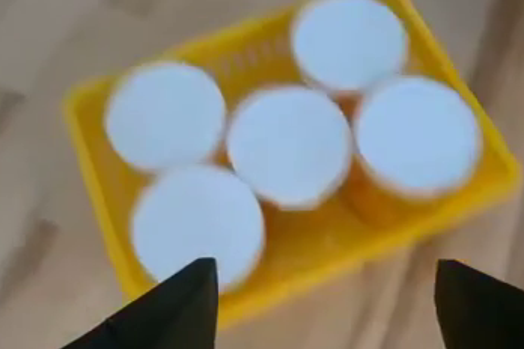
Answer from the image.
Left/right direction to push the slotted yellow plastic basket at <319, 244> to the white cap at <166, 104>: left.
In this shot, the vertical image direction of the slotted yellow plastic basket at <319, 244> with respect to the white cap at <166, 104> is down.
